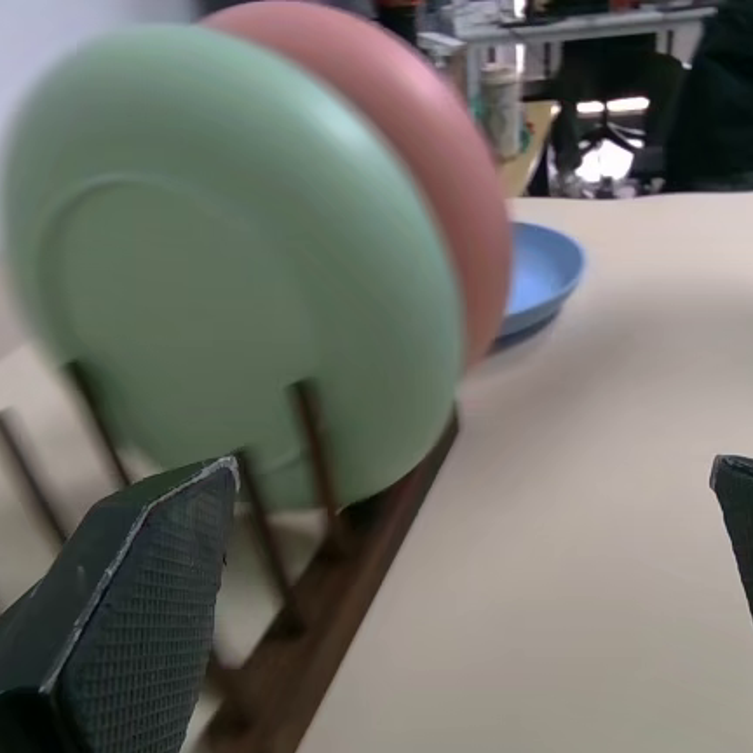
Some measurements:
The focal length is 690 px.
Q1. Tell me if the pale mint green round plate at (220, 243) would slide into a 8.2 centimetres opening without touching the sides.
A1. No.

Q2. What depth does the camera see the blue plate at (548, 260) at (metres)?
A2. 0.487

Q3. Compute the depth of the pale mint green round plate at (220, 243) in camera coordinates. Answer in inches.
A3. 8.5

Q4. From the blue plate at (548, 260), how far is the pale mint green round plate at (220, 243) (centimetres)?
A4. 32.0

